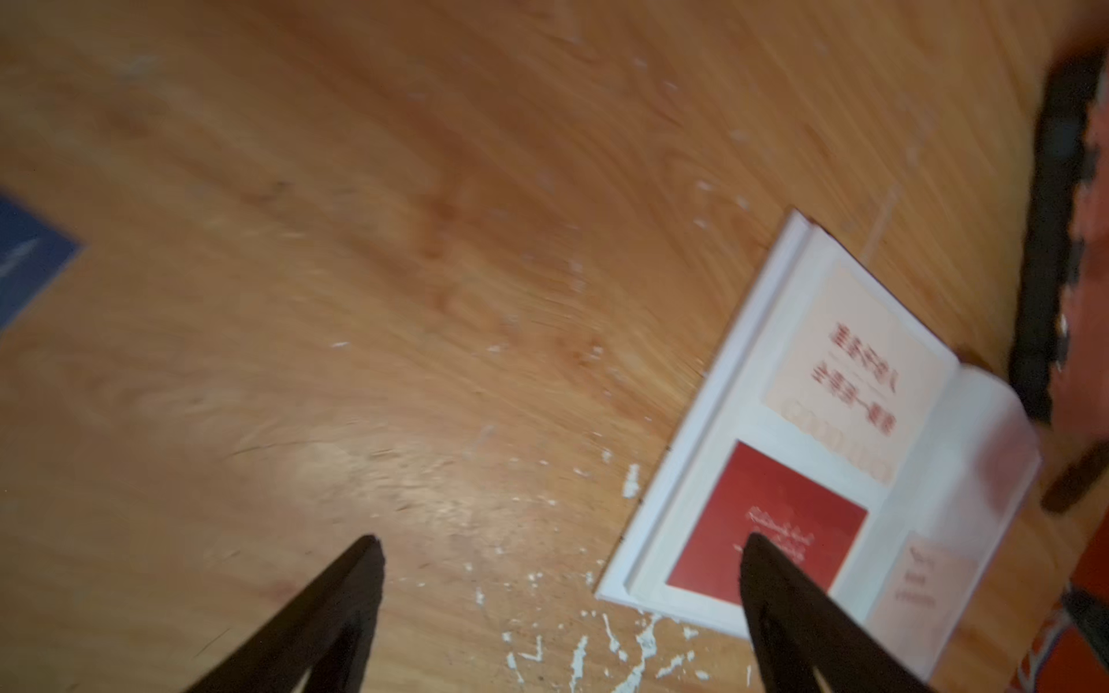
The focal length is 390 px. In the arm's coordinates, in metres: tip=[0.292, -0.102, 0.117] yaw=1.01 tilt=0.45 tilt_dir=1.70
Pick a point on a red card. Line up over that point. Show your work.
Red card: at (764, 499)
Spot straight below the gripper: (487, 410)
Offset right in the image ≈ 0.173 m
Offset up in the image ≈ -0.076 m
Image right, in the arm's axes = (cos(yaw), sin(yaw)) = (cos(1.01), sin(1.01)) = (0.532, 0.847)
Image up, in the arm's axes = (-sin(yaw), cos(yaw)) = (-0.847, 0.532)
Move = offset right × image right + offset up × image up = 0.173 × (0.532, 0.847) + (-0.076) × (-0.847, 0.532) = (0.156, 0.106) m
New position = tip + move = (0.292, -0.102) + (0.156, 0.106) = (0.448, 0.004) m
Distance to move = √(0.156² + 0.106²) = 0.189 m
Lined up before the move (within 0.02 m)? 0.189 ≥ 0.02, so no
